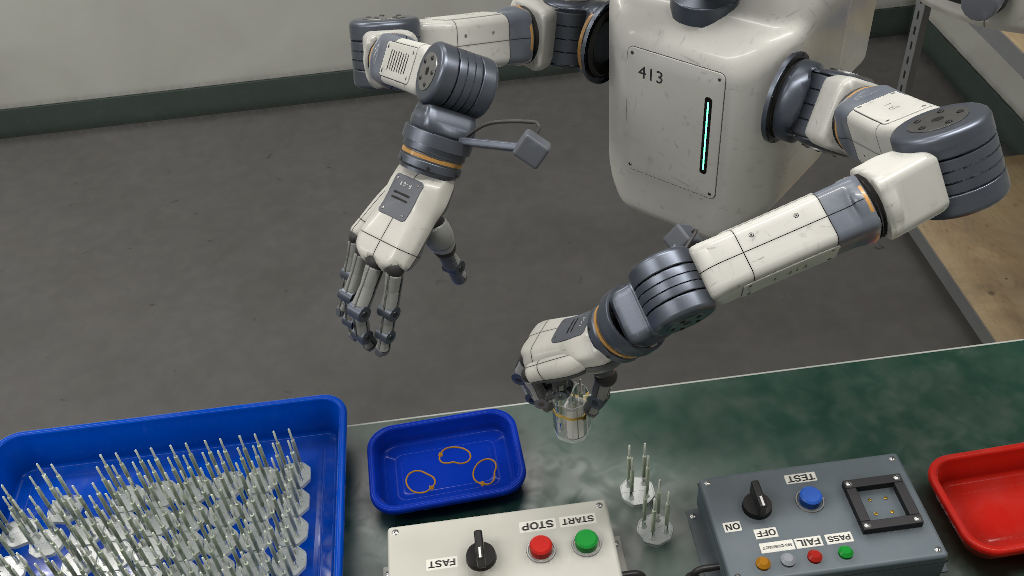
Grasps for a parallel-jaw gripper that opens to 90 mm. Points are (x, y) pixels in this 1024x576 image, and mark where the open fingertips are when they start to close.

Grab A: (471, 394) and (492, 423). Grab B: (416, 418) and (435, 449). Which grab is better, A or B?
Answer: B

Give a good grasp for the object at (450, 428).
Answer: [[442, 411], [445, 450]]

